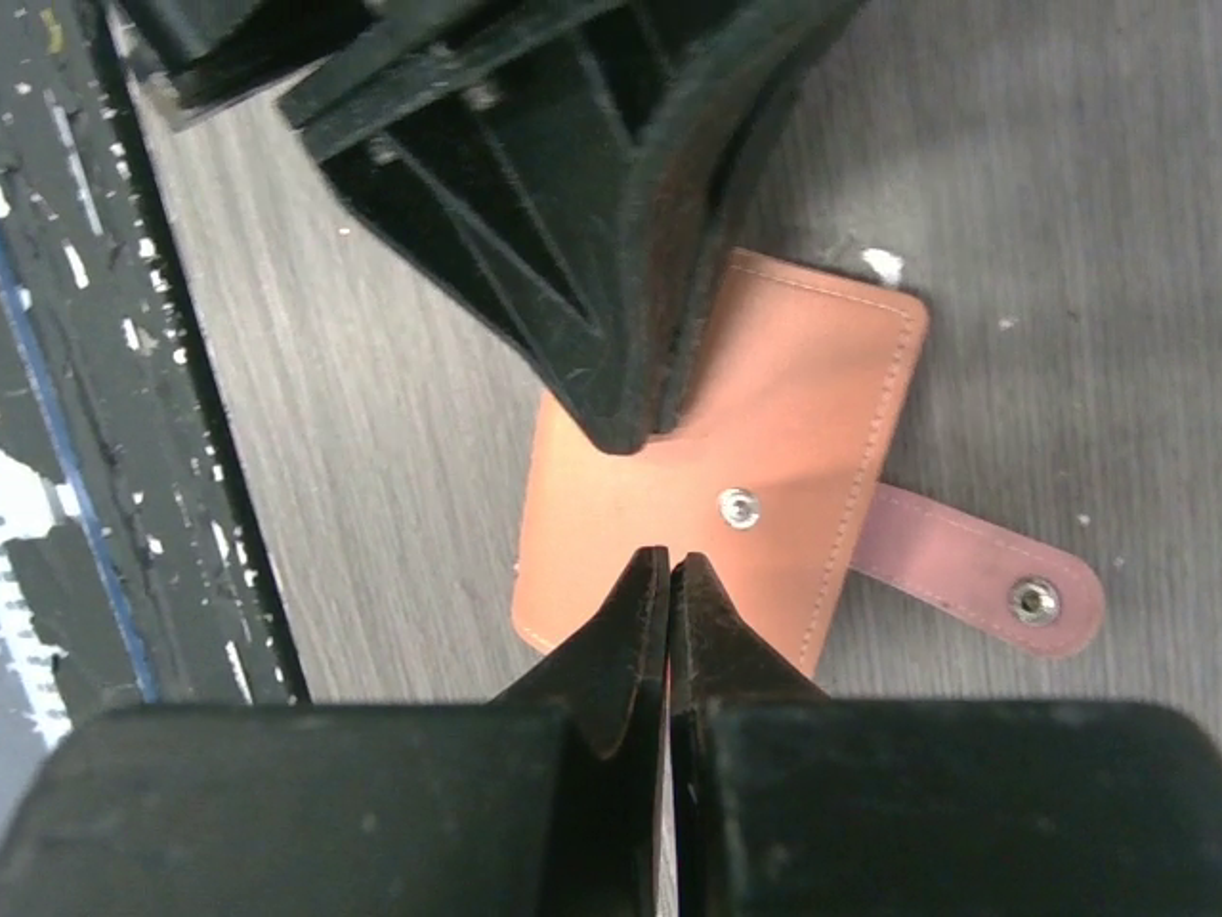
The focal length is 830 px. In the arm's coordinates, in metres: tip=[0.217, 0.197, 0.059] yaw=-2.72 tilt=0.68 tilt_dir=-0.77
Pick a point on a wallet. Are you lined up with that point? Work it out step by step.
Wallet: pixel (751, 488)
Where the gripper would land if lowered vertically: (710, 518)
Offset right in the picture ~ 0.009 m
Offset up in the picture ~ 0.007 m
Picture right, in the arm's axes = (cos(yaw), sin(yaw)) = (cos(-2.72), sin(-2.72)) = (-0.912, -0.409)
Picture up, in the arm's axes = (-sin(yaw), cos(yaw)) = (0.409, -0.912)
Move = offset right * picture right + offset up * picture up = 0.009 * (-0.912, -0.409) + 0.007 * (0.409, -0.912) = (-0.005, -0.010) m
Target = tip + move = (0.217, 0.197) + (-0.005, -0.010) = (0.212, 0.187) m
Length of the move = sqrt((-0.005)**2 + (-0.010)**2) = 0.011 m
Lined up (within 0.02 m)? 0.011 < 0.02, so yes
